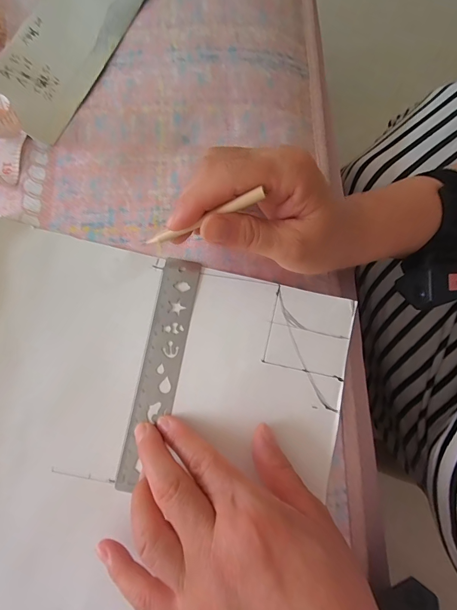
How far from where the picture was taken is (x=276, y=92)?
286 mm

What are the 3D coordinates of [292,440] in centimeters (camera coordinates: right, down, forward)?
(4.2, 9.0, 22.9)

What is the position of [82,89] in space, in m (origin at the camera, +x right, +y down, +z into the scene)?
(-0.118, -0.175, 0.280)

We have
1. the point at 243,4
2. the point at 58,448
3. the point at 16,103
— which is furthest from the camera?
the point at 243,4

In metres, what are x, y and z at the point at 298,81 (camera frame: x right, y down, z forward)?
(0.060, -0.193, 0.298)

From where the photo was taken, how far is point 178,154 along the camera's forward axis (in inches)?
10.73

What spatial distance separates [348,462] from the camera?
240 mm

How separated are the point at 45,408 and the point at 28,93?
0.242 meters

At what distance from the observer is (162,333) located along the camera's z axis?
0.795ft

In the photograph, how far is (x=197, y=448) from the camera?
0.668 ft

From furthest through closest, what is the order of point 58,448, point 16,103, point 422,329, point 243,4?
point 422,329
point 243,4
point 16,103
point 58,448

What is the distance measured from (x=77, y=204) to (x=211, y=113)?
131 mm

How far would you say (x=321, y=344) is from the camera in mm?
242

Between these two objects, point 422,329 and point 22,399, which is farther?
point 422,329

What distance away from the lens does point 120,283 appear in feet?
0.823

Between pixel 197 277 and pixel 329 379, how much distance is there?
0.117 m

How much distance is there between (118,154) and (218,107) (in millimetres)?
91

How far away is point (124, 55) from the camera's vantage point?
0.290 meters

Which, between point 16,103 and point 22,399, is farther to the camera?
point 16,103

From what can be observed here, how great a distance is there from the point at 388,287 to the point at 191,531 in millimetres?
284

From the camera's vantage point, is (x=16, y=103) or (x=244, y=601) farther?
(x=16, y=103)

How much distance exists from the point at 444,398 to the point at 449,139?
0.860 ft

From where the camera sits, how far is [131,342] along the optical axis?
0.243m
